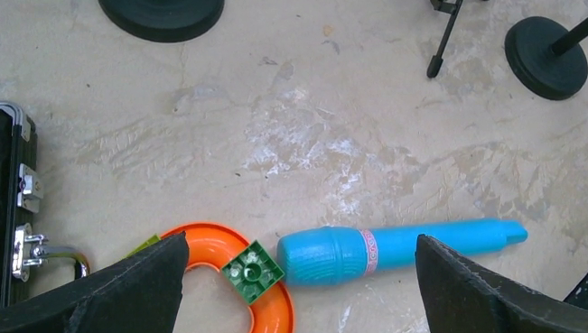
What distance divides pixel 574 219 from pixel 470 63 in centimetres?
20.2

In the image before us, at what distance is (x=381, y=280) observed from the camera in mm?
321

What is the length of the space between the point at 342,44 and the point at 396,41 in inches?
2.49

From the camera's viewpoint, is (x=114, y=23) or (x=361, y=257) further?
(x=114, y=23)

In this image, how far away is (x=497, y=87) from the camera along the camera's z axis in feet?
1.391

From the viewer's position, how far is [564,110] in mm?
436

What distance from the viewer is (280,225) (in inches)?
12.61

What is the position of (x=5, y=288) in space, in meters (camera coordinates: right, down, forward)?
(-0.168, 0.071, 0.235)

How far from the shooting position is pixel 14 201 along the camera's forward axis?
9.88 inches

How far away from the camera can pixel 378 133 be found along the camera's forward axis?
370 mm

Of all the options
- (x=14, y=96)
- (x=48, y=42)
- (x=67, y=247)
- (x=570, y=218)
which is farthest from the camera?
(x=570, y=218)

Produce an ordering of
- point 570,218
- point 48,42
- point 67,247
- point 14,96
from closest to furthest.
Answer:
point 67,247 < point 14,96 < point 48,42 < point 570,218

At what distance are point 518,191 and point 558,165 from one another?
2.78 inches

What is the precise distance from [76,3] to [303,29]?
20.2 cm

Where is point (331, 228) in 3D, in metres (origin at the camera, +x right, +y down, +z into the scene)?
(0.029, 0.047, 0.292)

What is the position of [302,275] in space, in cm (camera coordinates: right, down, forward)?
(0.6, 7.7, 27.2)

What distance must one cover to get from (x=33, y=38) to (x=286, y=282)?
28.3cm

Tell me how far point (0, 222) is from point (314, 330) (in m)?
0.221

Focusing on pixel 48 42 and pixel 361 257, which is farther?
pixel 48 42

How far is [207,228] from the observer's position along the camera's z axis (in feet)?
0.975

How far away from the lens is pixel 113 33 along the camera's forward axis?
0.348m

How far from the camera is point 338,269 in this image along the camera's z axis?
10.89 inches
